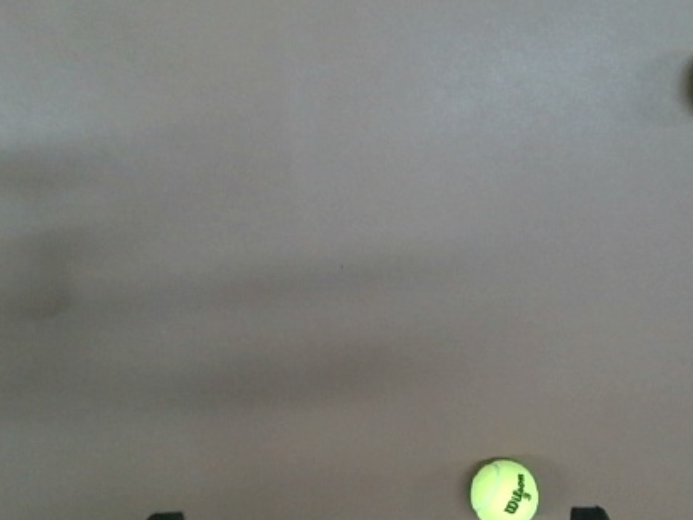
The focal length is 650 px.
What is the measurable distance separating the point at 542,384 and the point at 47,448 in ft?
1.735

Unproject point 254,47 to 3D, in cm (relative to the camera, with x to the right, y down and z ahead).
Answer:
(-8.4, -19.7, 62.5)

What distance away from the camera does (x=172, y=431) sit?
0.703 metres

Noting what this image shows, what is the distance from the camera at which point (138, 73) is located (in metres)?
0.646

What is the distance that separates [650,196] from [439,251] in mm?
207

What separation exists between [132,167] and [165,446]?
292 mm

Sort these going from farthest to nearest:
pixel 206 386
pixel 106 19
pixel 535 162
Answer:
pixel 206 386 > pixel 106 19 > pixel 535 162

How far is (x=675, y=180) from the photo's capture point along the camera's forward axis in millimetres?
585

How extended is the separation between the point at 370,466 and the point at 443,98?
14.96 inches

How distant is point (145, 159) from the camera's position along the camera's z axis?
659 mm

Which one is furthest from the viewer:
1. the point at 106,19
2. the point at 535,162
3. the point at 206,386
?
the point at 206,386

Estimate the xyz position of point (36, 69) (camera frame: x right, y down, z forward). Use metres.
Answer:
(-0.293, -0.180, 0.661)

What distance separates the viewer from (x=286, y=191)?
643mm

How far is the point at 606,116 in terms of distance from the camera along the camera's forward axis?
586mm

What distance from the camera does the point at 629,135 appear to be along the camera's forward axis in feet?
1.918

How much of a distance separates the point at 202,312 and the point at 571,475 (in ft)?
1.357

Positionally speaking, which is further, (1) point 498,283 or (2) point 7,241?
(2) point 7,241

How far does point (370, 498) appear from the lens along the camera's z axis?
683mm

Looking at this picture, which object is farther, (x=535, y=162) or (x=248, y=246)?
(x=248, y=246)

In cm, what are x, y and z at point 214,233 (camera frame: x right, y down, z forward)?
(-12.8, -2.6, 66.1)

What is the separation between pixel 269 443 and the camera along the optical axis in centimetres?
68.9

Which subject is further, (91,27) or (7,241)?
(7,241)

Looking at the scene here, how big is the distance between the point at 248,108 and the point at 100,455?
40.0 centimetres
